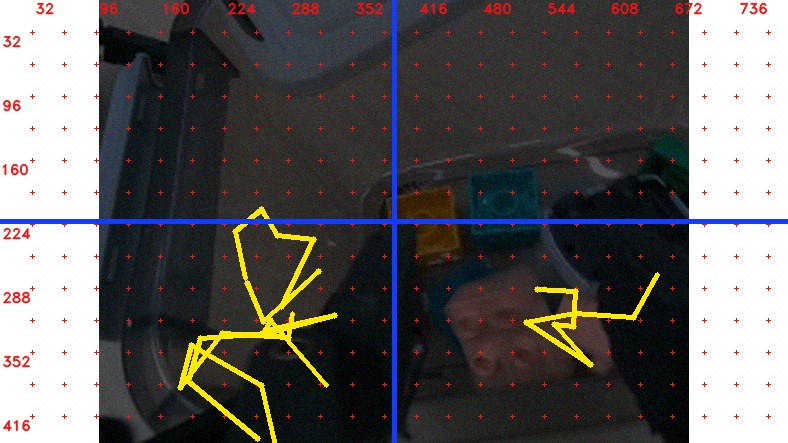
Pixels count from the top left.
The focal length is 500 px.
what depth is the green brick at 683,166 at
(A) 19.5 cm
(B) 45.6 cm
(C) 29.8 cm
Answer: A
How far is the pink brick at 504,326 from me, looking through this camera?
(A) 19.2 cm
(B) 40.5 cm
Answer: A
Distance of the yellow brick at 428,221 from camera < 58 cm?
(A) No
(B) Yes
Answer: B
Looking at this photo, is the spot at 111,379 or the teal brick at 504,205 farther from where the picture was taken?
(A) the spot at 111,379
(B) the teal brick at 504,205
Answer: A
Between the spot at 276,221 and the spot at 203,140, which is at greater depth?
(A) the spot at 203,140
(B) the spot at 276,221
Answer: B
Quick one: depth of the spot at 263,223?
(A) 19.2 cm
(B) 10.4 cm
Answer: A
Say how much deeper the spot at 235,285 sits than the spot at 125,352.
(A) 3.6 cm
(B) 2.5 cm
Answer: A
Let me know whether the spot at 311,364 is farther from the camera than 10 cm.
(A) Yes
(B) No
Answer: B
